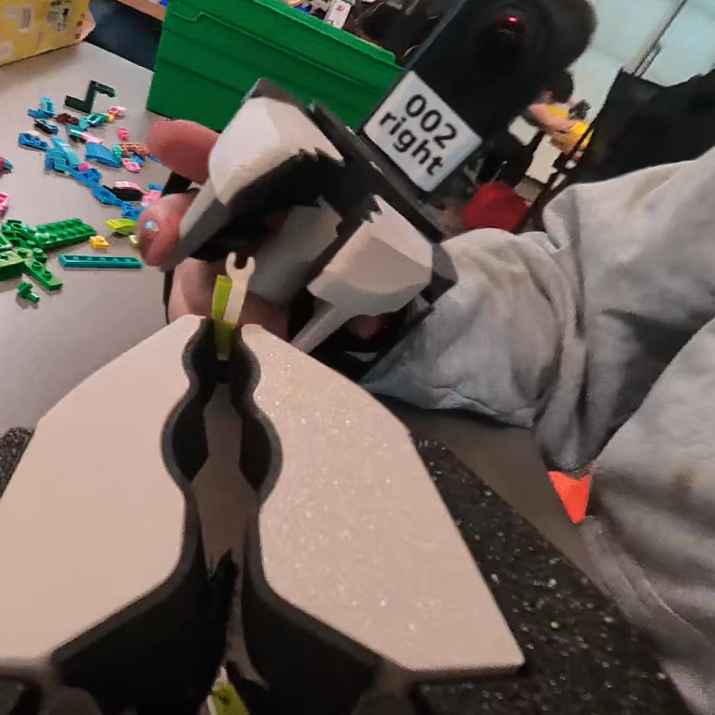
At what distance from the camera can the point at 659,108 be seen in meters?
2.556

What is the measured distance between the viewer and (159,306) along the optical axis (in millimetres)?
307

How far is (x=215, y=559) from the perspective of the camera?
0.646ft

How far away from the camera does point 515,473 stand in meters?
0.355

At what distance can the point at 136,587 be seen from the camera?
65 mm

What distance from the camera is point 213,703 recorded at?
0.155 m

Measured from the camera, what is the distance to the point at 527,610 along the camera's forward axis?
2.93 inches

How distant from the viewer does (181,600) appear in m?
0.066

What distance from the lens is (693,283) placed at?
13.88 inches
